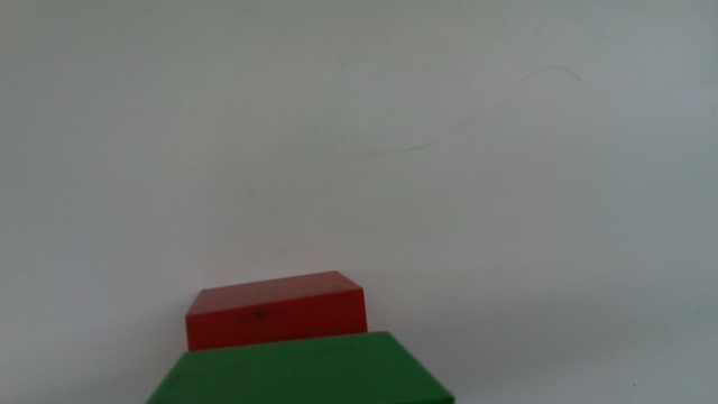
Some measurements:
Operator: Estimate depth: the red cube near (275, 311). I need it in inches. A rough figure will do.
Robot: The red cube near (275, 311) has a depth from the camera of 6 inches.
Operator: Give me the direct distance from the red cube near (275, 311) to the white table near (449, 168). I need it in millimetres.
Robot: The distance separating the red cube near (275, 311) and the white table near (449, 168) is roughly 83 millimetres.
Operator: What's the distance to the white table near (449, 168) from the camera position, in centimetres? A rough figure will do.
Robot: From where the picture was taken, the white table near (449, 168) is about 19 centimetres away.
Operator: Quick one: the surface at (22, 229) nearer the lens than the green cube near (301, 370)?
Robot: No.
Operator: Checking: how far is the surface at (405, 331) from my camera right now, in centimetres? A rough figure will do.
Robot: The distance between the lens and the surface at (405, 331) is 20 centimetres.
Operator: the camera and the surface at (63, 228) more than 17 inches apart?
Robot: No.
